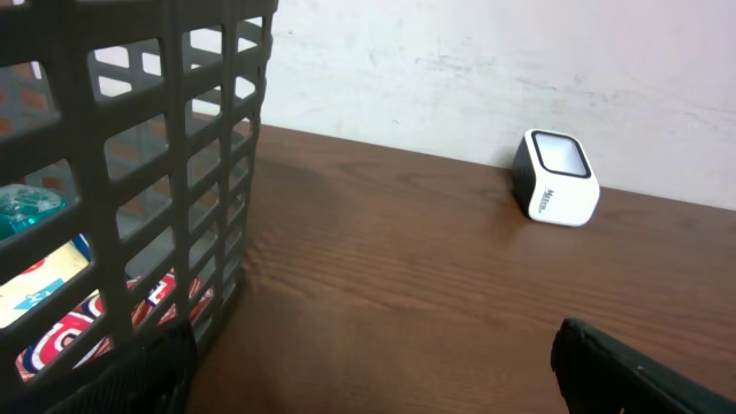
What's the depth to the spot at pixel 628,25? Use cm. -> roughly 49.7cm
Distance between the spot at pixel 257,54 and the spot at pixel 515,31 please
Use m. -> roughly 0.448m
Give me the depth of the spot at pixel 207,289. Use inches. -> roughly 9.1in
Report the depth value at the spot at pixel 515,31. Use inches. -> roughly 20.1in
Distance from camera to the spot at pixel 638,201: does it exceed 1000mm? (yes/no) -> no
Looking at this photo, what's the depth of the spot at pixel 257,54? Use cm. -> roughly 18.5cm
